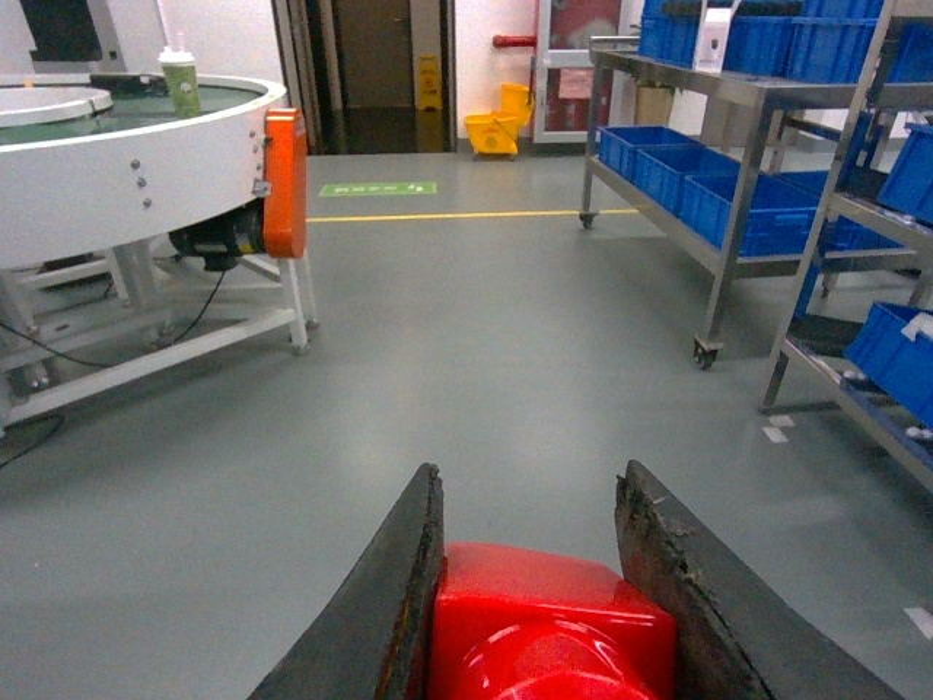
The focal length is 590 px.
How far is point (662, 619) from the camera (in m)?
0.079
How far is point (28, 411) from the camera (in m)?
1.576
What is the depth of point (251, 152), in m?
1.648
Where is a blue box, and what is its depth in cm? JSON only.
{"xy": [662, 168], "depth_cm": 229.8}
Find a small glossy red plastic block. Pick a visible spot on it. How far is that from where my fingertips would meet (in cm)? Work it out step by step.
Where the fingertips would meet: pixel (527, 496), depth ≈ 10.1 cm
Small glossy red plastic block: pixel (535, 626), depth ≈ 7.4 cm
Forward = object depth - fingertip depth = 7.4 - 10.1 = -2.7 cm
Right of the fingertips ≈ -0.1 cm
Down from the fingertips ≈ 1.0 cm
Distance = √(forward² + right² + down²) = √((-2.7)² + (-0.1)² + 1.0²) = 2.9 cm
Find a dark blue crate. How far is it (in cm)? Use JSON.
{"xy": [895, 360], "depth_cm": 142.8}
